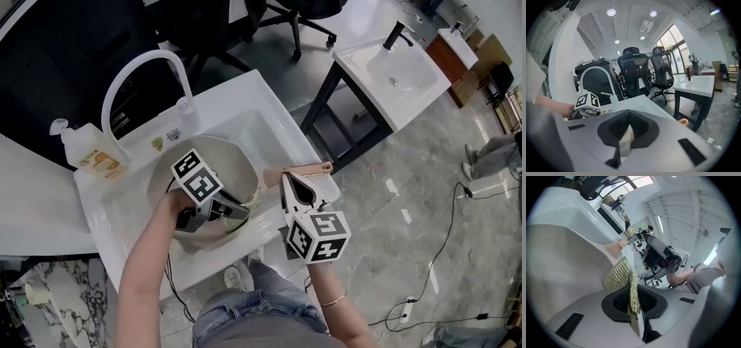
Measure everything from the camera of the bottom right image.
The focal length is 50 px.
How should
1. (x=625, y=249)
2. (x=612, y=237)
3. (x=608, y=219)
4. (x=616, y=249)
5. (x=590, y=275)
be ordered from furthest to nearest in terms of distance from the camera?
(x=608, y=219)
(x=625, y=249)
(x=612, y=237)
(x=616, y=249)
(x=590, y=275)

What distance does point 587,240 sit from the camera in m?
0.085

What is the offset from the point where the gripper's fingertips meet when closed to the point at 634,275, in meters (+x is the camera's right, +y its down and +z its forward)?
(-0.005, -0.020, 0.000)

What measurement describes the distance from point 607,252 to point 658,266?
0.172 metres

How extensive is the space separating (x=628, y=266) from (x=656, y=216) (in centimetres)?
506.1

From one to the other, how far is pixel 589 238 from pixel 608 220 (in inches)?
18.47

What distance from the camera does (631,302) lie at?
0.266 feet

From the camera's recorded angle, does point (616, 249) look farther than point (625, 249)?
No

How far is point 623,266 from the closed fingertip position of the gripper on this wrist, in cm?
5.0

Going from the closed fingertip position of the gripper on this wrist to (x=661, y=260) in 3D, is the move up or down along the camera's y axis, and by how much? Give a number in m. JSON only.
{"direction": "up", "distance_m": 0.053}

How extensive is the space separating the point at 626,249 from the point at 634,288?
221 millimetres

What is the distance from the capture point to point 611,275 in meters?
0.118

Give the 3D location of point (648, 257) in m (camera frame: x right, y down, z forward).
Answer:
(0.053, -0.012, 0.172)

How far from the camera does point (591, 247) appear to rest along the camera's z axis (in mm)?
95

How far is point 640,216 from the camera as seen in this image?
3305 millimetres

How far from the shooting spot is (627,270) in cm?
11.7

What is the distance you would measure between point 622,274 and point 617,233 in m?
0.212

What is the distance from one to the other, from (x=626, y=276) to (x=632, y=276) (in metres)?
0.015

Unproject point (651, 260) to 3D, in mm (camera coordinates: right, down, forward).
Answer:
(67, -1, 174)

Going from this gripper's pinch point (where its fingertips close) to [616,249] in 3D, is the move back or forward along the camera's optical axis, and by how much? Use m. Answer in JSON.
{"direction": "forward", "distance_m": 0.043}

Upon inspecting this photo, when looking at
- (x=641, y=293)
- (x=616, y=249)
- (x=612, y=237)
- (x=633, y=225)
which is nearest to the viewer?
(x=641, y=293)

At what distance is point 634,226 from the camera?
387.3 cm

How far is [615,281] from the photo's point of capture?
11.7 cm

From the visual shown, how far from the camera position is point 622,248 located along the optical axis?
181mm

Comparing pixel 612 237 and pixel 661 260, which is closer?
pixel 661 260

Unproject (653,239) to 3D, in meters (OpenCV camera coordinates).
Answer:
(0.055, -0.055, 0.123)

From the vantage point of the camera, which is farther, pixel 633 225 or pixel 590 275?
pixel 633 225
